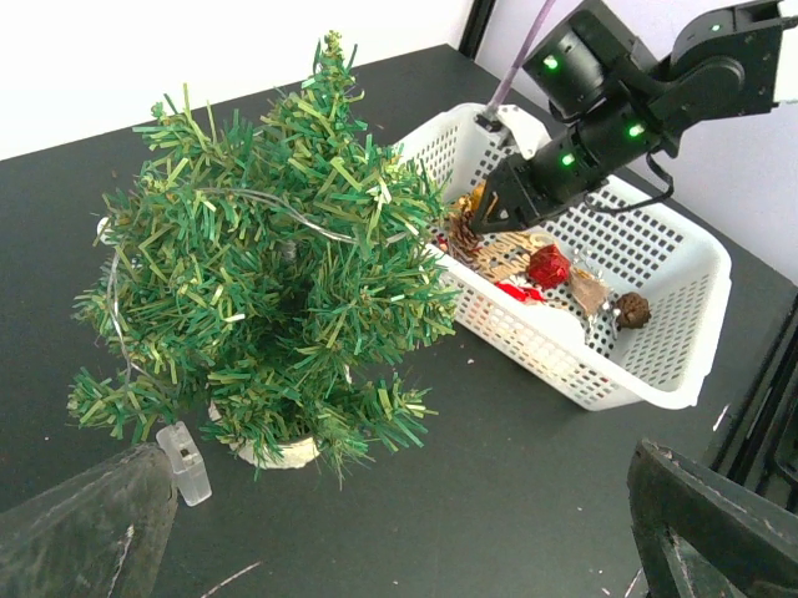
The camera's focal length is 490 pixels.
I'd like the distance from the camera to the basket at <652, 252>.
~56.1 cm.
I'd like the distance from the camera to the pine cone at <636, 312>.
~53.5 cm.
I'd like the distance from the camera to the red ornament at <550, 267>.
~55.1 cm.
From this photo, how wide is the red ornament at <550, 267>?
~4.5 cm.
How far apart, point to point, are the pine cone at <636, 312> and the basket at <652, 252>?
~8.0 cm.
